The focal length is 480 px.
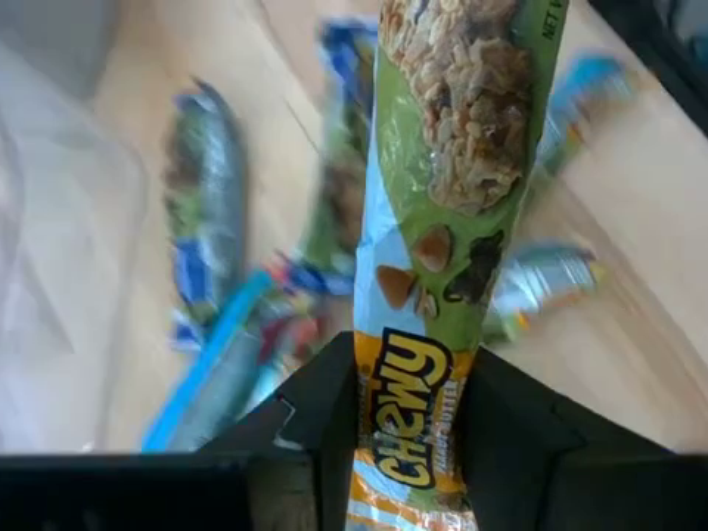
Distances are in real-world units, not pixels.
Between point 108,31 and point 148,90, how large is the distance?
0.043m

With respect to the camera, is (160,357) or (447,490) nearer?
(447,490)

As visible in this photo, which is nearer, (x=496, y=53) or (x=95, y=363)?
(x=496, y=53)

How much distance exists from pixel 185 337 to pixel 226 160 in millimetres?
89

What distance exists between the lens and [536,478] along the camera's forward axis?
0.202ft

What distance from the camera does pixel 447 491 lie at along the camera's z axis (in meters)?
0.091

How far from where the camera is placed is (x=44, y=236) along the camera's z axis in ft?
0.863

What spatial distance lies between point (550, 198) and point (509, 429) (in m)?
0.178

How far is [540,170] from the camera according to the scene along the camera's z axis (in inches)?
8.35

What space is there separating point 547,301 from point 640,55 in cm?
12.9

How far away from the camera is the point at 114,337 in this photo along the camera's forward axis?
0.248m

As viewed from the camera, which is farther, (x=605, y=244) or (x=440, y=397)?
(x=605, y=244)

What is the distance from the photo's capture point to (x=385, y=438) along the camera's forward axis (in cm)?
9.0

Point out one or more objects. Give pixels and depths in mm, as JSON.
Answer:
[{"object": "greenish-tan granola bar", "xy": [450, 176], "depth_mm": 71}]

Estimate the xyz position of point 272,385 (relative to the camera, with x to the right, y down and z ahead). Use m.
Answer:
(-0.035, 0.051, 0.204)

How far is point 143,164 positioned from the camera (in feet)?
0.851

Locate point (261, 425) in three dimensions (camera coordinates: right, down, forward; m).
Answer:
(-0.013, 0.022, 0.065)

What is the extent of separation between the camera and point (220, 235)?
9.02 inches
